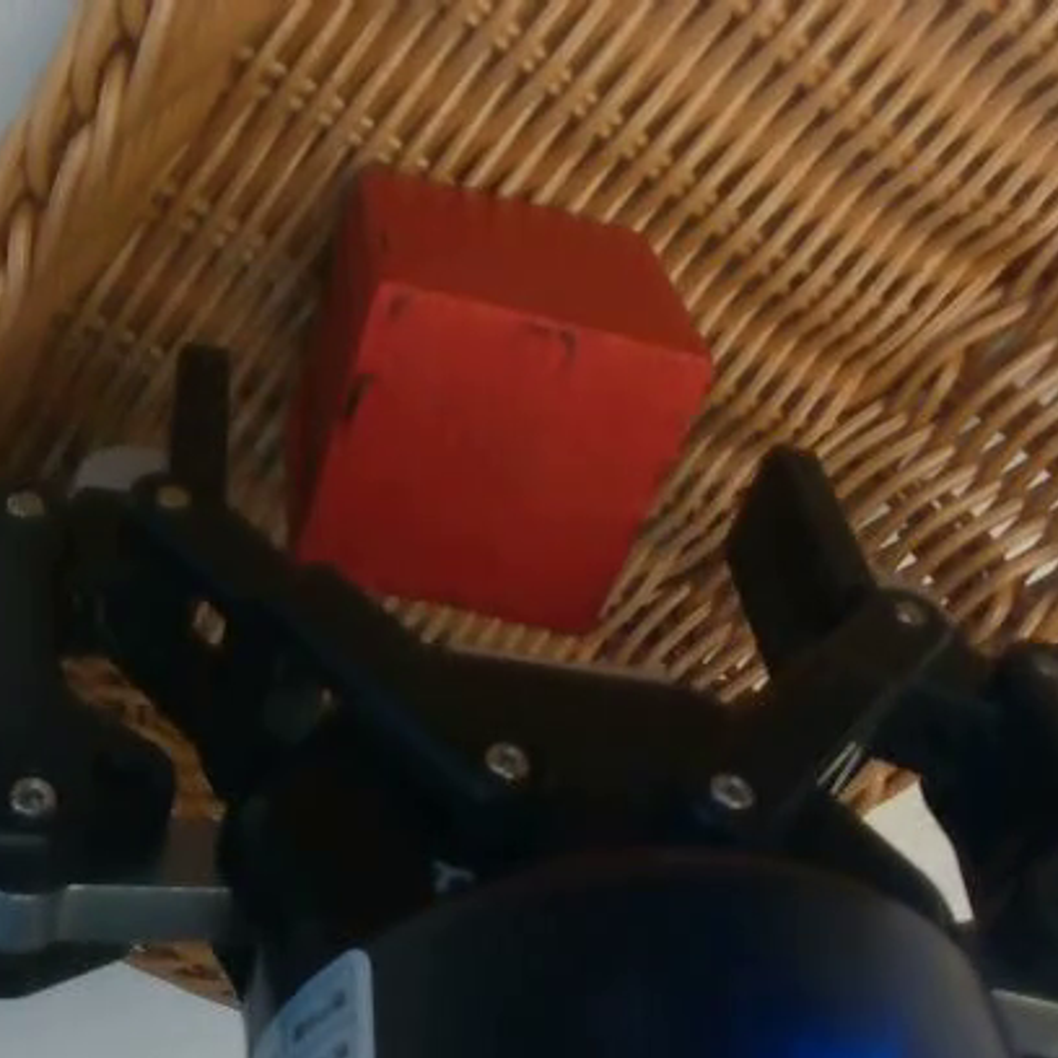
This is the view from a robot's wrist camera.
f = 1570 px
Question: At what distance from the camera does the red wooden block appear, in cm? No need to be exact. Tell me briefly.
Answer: About 22 centimeters from the camera.

